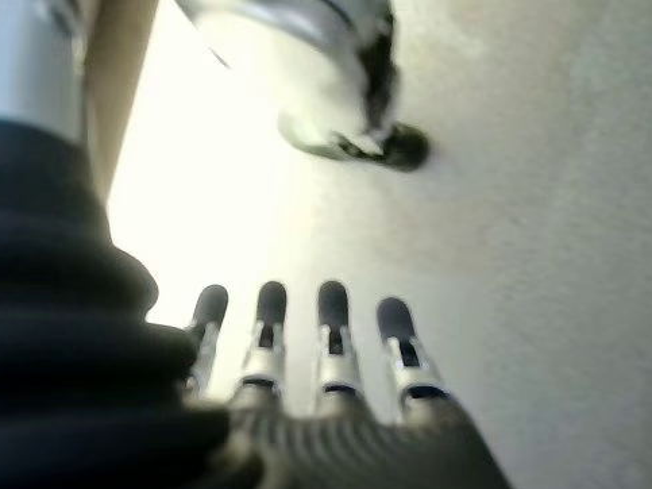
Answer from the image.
Query: How far apart, point to point, are the spot at pixel (303, 296) and the spot at pixel (130, 111)?
a) 12.1in b) 20.1in c) 7.2in
Result: a
Query: Estimate the camera's range to the spot at pixel (131, 210).
a) 9.7in b) 20.5in
Result: b
Query: The spot at pixel (406, 142) — depth?
a) 32.5in b) 19.5in
Result: b
Query: Estimate the distance between the camera and the spot at pixel (303, 296).
a) 13.4in b) 20.8in c) 8.7in d) 32.2in
Result: b
Query: i need the depth for the spot at pixel (135, 37)
a) 30.3in b) 16.8in
Result: b
Query: Camera-to-spot at pixel (186, 280) range?
a) 20.9in b) 5.0in c) 10.2in
Result: a
Query: The spot at pixel (131, 210) is how far from the spot at pixel (406, 142)?
a) 8.8in b) 13.8in c) 5.6in
Result: b
Query: Are the camera and the spot at pixel (130, 111) less than 41in apart?
a) Yes b) No
Result: a
